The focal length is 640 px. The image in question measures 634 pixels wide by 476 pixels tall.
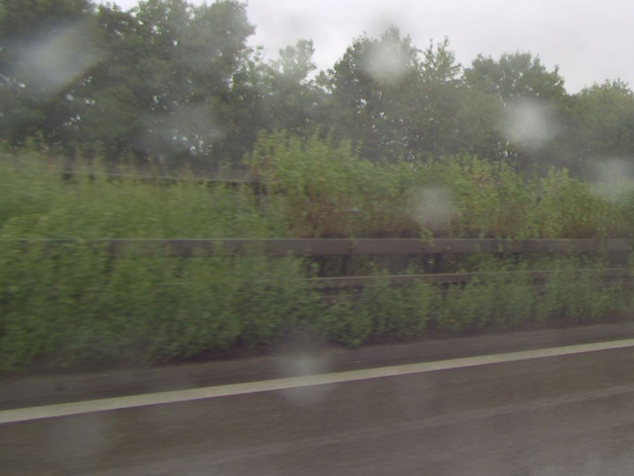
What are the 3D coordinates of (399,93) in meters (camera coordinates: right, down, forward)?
(4.36, -7.31, 32.96)

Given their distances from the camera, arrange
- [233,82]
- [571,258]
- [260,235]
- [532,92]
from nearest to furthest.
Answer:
1. [260,235]
2. [571,258]
3. [233,82]
4. [532,92]

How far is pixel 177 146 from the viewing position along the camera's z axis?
87.9 ft

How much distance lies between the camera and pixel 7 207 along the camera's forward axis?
6864 mm

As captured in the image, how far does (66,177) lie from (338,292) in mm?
3314

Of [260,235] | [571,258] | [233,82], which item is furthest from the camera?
[233,82]

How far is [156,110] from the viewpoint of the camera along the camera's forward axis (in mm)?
27958

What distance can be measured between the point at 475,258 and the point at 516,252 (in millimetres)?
618

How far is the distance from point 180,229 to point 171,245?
798 millimetres

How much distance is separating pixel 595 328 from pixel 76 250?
634 cm

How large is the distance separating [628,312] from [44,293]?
731 centimetres

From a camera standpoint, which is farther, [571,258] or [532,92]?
[532,92]

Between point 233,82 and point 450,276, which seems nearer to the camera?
point 450,276

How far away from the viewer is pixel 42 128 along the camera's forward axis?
27409mm

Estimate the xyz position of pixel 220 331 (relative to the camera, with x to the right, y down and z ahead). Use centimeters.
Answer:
(-92, 88, 645)

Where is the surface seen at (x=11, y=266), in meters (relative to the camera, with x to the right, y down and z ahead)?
(-2.65, 0.23, 6.06)

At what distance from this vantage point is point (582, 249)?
888 centimetres

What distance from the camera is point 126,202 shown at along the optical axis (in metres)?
7.25

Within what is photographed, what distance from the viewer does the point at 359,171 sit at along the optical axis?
756 cm

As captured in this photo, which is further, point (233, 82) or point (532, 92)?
point (532, 92)

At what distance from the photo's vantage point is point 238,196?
872 centimetres

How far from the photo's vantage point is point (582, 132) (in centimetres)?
3618

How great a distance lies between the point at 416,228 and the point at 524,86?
35139 millimetres
